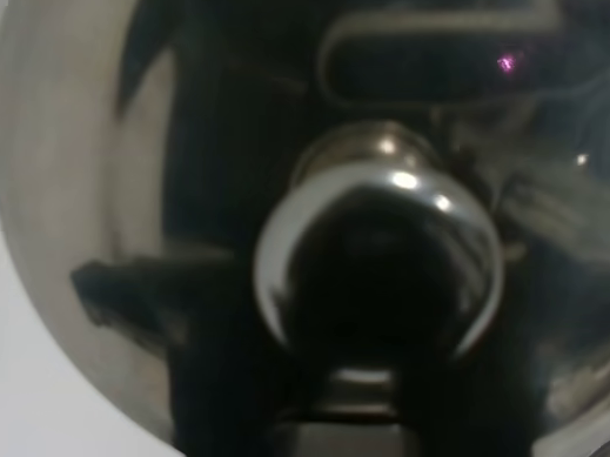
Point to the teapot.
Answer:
(87,226)

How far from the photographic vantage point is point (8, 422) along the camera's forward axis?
0.36 m

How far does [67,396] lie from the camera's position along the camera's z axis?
0.34 meters

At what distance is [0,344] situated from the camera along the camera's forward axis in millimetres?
360

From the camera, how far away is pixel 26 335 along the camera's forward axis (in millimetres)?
352
